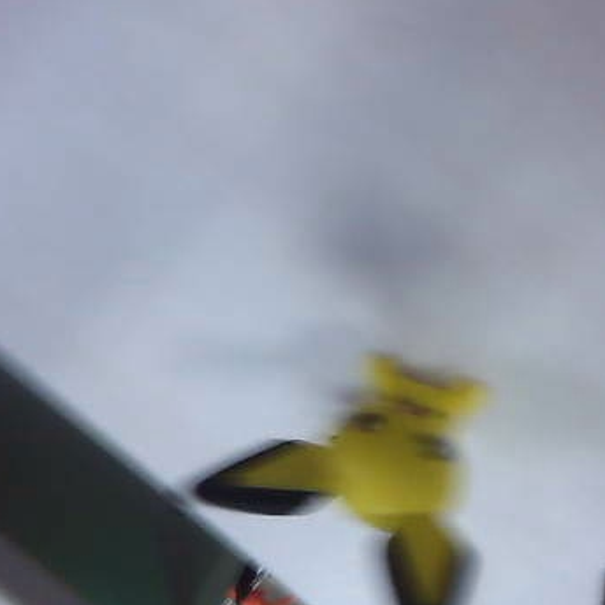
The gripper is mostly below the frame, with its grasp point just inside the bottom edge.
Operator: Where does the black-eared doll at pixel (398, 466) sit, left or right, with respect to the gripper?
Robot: Right.
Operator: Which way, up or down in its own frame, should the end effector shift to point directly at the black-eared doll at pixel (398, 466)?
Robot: Down.
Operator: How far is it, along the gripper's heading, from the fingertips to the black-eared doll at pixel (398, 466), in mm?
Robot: Approx. 69 millimetres.
